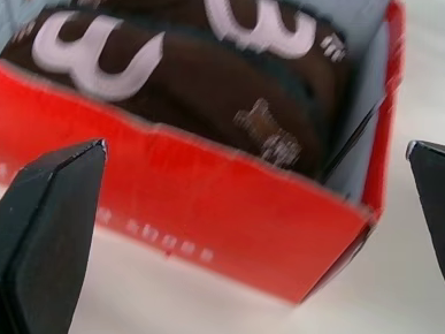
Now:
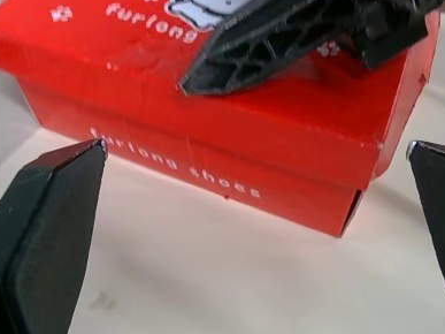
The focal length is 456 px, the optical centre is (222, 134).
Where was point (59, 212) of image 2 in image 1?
on the gripper
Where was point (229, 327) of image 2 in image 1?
out of view
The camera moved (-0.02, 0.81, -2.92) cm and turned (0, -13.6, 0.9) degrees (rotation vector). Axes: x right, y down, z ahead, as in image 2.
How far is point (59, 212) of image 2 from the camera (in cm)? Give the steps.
Same point in image 1: it moves with the camera, so can't triangulate
Depth by eye ≈ 7.4 cm
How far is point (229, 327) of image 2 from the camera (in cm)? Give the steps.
Same point in image 1: out of view, so can't triangulate
Depth by eye ≈ 20.2 cm
